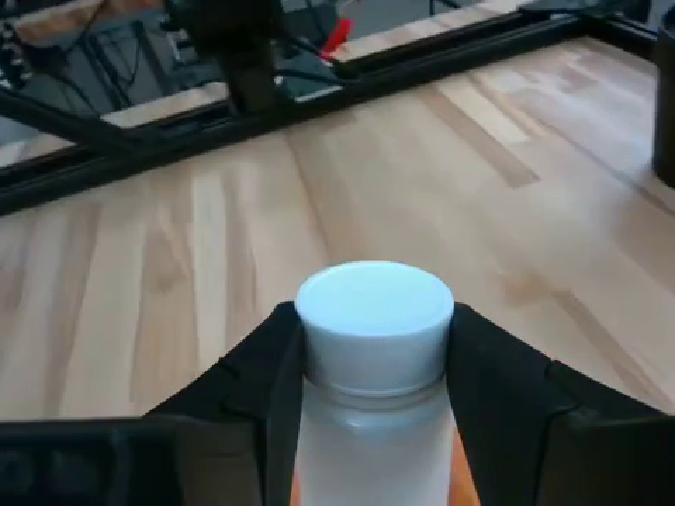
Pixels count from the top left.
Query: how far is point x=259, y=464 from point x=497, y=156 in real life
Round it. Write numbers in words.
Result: Thirty-six centimetres
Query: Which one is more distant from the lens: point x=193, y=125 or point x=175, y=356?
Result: Point x=193, y=125
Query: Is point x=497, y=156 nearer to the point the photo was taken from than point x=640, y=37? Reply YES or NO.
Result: YES
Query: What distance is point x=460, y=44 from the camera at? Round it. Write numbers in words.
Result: Fifty-two centimetres
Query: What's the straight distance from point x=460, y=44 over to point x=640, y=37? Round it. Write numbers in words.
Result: Eighteen centimetres
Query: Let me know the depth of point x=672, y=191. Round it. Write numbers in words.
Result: Thirty-one centimetres
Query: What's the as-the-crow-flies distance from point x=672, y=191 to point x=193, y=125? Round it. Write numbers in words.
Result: Forty-two centimetres
